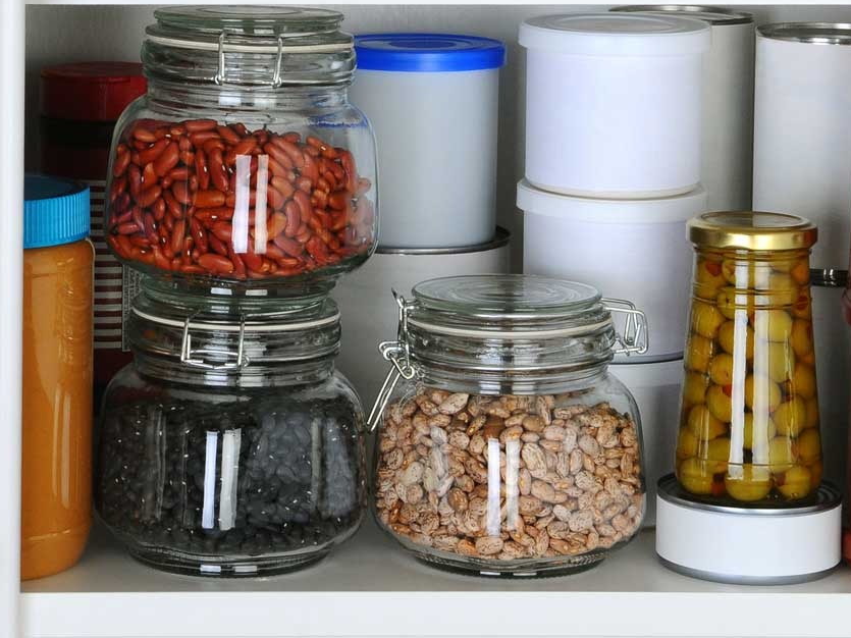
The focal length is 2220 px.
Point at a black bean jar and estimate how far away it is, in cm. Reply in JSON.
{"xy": [231, 436], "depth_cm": 99.7}
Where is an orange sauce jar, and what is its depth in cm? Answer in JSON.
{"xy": [56, 376], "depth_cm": 99.5}
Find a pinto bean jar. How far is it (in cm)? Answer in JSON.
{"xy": [508, 428], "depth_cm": 99.1}
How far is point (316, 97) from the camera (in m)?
1.013
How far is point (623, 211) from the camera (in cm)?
104.5
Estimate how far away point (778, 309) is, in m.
0.997
